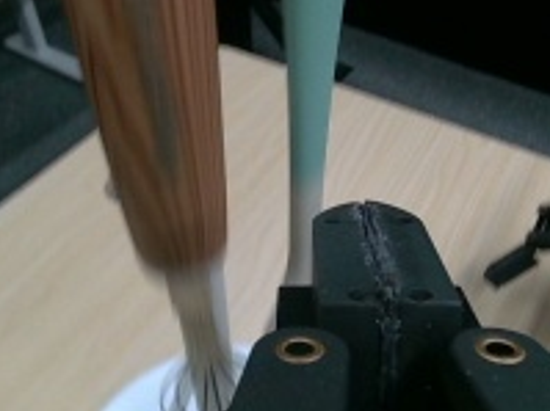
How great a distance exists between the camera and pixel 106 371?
1.476 ft

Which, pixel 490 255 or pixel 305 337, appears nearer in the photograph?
pixel 305 337

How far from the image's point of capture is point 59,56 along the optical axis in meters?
1.90

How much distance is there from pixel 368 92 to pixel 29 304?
4.624 ft

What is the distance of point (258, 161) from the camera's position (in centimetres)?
60.5

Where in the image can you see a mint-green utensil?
(316, 37)

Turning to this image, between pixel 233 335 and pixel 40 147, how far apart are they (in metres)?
1.37

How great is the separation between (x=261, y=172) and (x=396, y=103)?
47.84 inches

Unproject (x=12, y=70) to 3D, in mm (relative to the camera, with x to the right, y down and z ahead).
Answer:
(-822, -426, 1926)

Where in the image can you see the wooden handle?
(145, 62)

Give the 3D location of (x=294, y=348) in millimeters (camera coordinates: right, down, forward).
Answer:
(2, 18, 73)

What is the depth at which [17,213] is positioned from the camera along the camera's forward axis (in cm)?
56.0

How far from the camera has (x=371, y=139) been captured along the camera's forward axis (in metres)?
0.63

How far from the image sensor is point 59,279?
508 millimetres

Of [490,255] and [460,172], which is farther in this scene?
[460,172]

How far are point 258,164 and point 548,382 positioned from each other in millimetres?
544

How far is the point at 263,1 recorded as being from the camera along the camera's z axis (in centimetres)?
179.1

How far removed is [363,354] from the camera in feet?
0.26

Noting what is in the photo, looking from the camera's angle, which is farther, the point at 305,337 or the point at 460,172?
the point at 460,172
